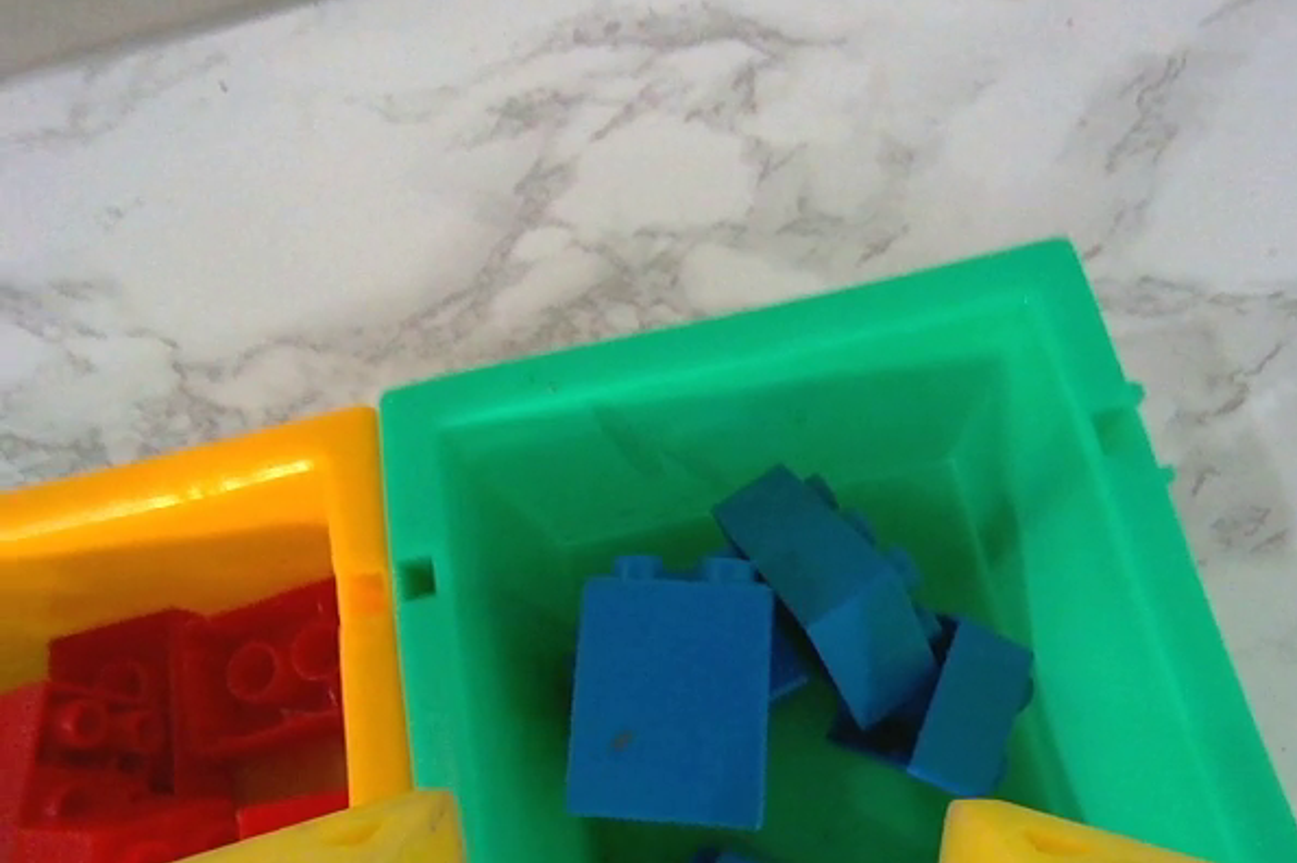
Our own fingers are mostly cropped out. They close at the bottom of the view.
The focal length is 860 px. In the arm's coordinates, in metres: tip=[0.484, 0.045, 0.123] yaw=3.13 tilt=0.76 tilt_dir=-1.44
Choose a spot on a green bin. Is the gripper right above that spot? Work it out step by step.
Green bin: pixel (655, 450)
Where the gripper would land: (739, 829)
Offset right in the picture ≈ -0.017 m
Offset up in the picture ≈ 0.070 m
Picture right, in the arm's axes = (cos(yaw), sin(yaw)) = (cos(3.13), sin(3.13)) = (-1.000, 0.012)
Picture up, in the arm's axes = (-sin(yaw), cos(yaw)) = (-0.012, -1.000)
Move = offset right * picture right + offset up * picture up = -0.017 * (-1.000, 0.012) + 0.070 * (-0.012, -1.000) = (0.016, -0.070) m
New position = tip + move = (0.484, 0.045) + (0.016, -0.070) = (0.500, -0.025) m
Distance to move = sqrt(0.016^2 + (-0.070)^2) = 0.072 m
Lined up (within 0.02 m)? 0.072 >= 0.02, so no
